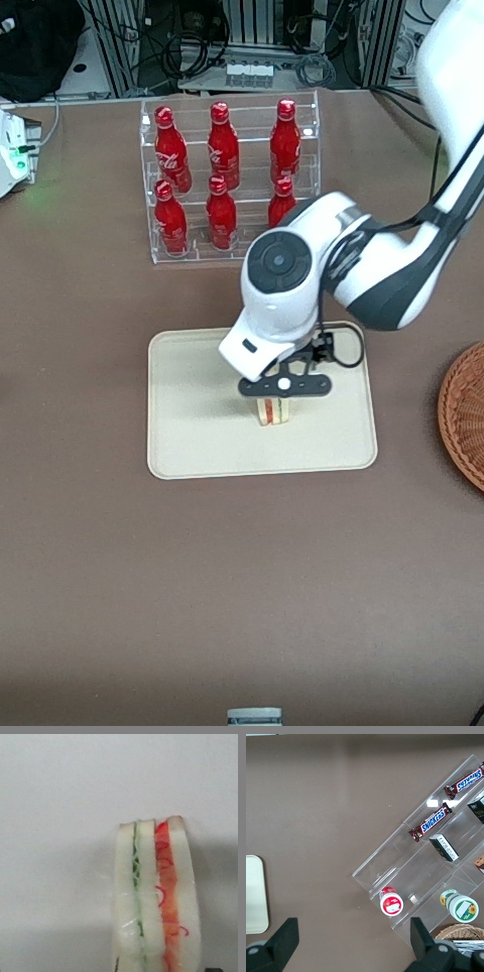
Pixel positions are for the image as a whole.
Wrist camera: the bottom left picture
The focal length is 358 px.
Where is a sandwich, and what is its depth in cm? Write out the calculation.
Location: (153, 939)
Endpoints: (113, 946), (200, 946)
Size in pixels = 200 - 113 = 87 px
Actual size ~ 5.1 cm
Distance = focal length * actual size / size in pixels = 358 * 5.1 / 87 = 21.0 cm
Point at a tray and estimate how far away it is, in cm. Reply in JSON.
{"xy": [19, 818], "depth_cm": 26.2}
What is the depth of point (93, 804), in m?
0.26
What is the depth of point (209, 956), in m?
0.28
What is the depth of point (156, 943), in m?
0.20
